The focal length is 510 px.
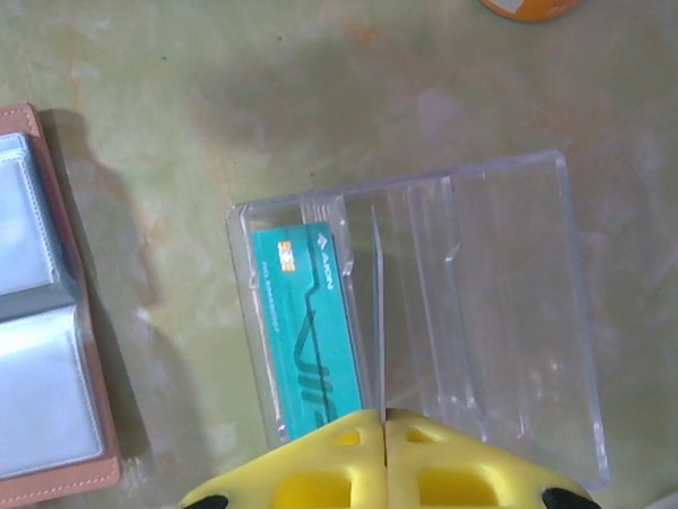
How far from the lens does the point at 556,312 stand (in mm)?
209

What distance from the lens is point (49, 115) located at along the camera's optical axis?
0.709 feet

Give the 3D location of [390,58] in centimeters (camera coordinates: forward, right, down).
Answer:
(20.4, 2.1, -8.0)

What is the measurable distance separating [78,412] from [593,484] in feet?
0.708

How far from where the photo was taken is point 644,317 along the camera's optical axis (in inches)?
8.14

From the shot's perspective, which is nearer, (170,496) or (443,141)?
(443,141)

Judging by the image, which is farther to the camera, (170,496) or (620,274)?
(170,496)

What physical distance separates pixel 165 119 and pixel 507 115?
140 mm

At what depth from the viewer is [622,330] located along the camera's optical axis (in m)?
0.208

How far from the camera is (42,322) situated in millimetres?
212

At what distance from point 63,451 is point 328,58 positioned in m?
0.191

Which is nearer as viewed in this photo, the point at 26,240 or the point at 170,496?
the point at 26,240

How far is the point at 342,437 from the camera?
8.1 cm

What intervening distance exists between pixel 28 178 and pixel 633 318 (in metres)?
0.252

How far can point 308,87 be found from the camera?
0.207 m

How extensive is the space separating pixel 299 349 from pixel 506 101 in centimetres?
12.7

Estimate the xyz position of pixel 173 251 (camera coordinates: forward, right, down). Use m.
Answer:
(0.218, -0.069, -0.001)

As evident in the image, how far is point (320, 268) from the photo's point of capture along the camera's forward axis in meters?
0.172

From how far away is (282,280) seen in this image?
19.0 centimetres

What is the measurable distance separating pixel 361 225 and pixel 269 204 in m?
0.039

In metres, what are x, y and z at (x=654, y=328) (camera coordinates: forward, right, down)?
(0.207, 0.133, 0.031)
